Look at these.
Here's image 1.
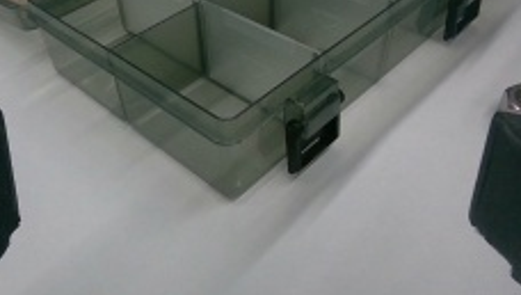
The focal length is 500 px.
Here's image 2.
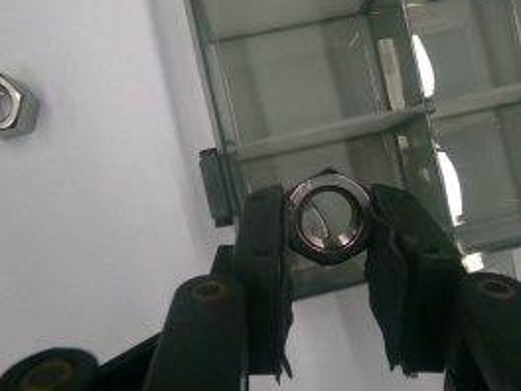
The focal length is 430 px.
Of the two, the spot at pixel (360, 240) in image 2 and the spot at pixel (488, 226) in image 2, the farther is the spot at pixel (488, 226) in image 2.
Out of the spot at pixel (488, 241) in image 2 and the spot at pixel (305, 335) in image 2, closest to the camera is the spot at pixel (488, 241) in image 2.
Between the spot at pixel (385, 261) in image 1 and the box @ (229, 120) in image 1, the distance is 69 mm.
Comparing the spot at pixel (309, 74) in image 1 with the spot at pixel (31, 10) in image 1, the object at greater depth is the spot at pixel (31, 10) in image 1.
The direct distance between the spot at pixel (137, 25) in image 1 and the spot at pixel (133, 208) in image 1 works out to 111 mm.
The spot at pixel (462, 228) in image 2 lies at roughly 170 mm from the camera.
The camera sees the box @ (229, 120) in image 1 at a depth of 154 mm.
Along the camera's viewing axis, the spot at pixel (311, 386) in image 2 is 174 mm out.
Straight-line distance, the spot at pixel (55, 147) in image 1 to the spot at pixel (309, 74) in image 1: 111 mm.
